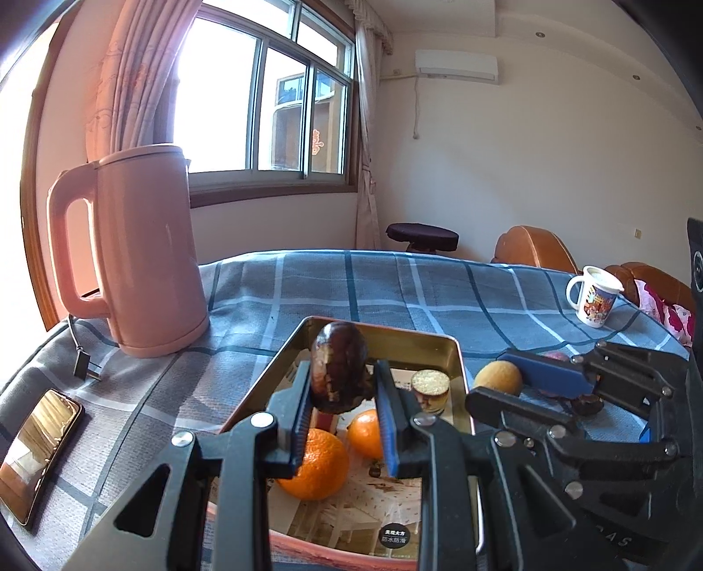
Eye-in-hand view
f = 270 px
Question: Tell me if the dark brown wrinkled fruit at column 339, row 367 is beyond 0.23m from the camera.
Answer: no

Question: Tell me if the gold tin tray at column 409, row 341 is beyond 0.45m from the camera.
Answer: no

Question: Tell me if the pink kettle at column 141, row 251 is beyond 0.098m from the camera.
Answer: yes

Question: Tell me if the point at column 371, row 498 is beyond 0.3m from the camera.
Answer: no

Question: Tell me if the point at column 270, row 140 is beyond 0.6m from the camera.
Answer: yes

